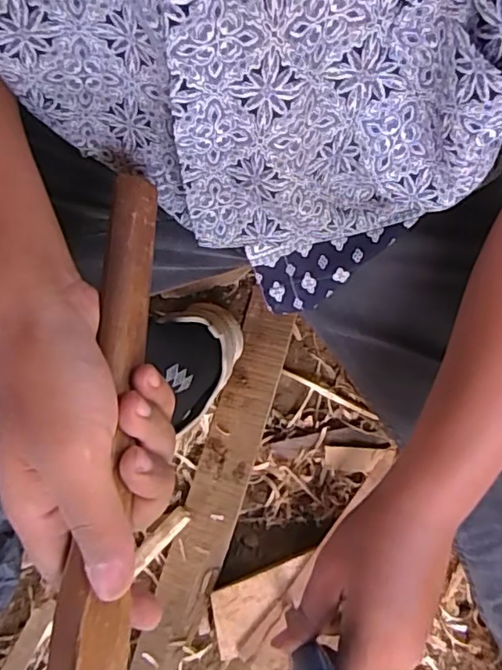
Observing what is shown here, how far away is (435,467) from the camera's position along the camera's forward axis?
1.120 feet

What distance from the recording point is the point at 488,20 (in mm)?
194

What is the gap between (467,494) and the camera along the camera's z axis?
13.59 inches

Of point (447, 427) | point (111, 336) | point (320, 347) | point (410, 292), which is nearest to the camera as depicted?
point (111, 336)

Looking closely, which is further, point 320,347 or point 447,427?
point 320,347

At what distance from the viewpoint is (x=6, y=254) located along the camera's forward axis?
245 millimetres

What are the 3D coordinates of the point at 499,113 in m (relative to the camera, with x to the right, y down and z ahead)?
(0.096, -0.086, 0.211)

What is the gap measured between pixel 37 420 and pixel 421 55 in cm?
21.3

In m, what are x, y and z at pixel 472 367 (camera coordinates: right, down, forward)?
(0.128, 0.017, 0.328)

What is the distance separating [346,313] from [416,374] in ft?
0.21

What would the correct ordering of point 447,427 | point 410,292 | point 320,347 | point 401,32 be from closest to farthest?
point 401,32 → point 447,427 → point 410,292 → point 320,347

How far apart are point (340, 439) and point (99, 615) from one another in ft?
1.28

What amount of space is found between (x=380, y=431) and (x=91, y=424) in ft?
1.41

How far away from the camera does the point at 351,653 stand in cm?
33.9

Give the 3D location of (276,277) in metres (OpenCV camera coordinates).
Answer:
(0.018, -0.041, 0.389)

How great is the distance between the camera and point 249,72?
23.5 cm

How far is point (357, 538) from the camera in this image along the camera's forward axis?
363 millimetres

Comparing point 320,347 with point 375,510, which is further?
point 320,347

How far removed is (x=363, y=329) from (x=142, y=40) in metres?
0.24

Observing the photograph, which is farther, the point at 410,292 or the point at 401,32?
the point at 410,292

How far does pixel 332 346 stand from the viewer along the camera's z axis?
416mm

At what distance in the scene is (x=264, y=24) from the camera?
216 mm

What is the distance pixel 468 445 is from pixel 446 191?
0.15 meters
